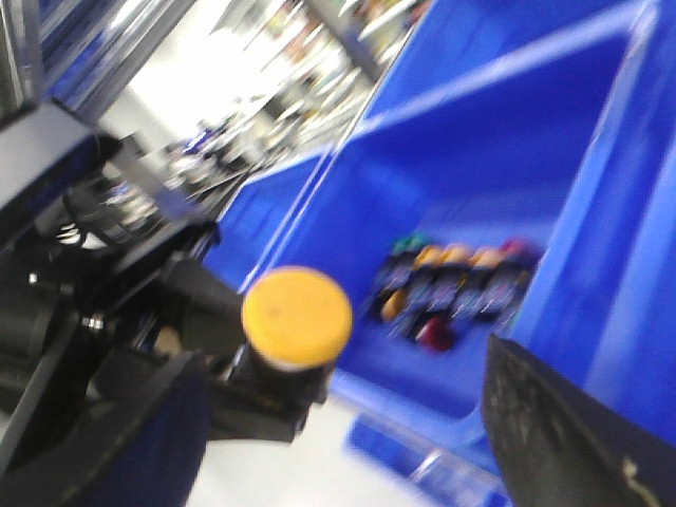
Give your best guess for how wide the yellow button at pixel (297, 312) is.
=> 3.7cm
